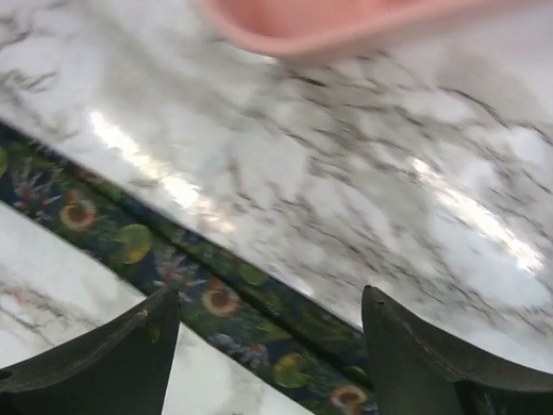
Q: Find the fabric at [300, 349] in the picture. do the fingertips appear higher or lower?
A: The fingertips are higher in the picture.
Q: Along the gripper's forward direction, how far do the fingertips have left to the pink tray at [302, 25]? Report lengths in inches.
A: Roughly 5.0 inches.
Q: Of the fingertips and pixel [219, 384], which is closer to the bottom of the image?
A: Pixel [219, 384] is closer to the bottom edge than the fingertips.
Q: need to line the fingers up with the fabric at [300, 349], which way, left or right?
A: Easy: right.
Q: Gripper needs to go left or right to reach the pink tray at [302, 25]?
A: Easy: right.
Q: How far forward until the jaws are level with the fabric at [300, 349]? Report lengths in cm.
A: About 2.1 centimeters, forward only.
